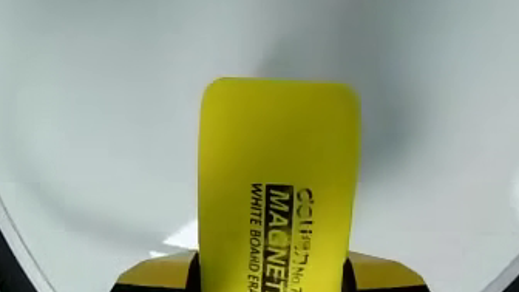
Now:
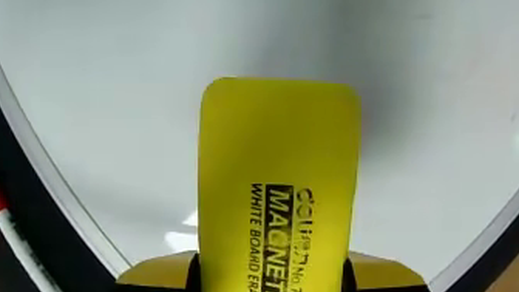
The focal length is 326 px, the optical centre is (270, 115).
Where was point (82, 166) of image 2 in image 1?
[39, 238]
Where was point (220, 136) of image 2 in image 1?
moved
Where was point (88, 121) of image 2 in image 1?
[44, 201]
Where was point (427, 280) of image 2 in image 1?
out of view
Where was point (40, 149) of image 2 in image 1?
[5, 213]
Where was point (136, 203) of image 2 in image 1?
[84, 280]
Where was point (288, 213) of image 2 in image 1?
moved
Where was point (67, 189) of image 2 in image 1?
[27, 254]
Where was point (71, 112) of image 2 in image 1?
[30, 189]
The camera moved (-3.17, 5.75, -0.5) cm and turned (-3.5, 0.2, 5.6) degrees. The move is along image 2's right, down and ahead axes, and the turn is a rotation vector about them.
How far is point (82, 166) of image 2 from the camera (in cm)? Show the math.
In image 1: (39, 238)
Lens distortion: too large to triangulate
Estimated depth: about 18.1 cm
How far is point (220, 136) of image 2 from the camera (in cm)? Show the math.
In image 1: it moved, so can't triangulate
Estimated depth: about 9.2 cm
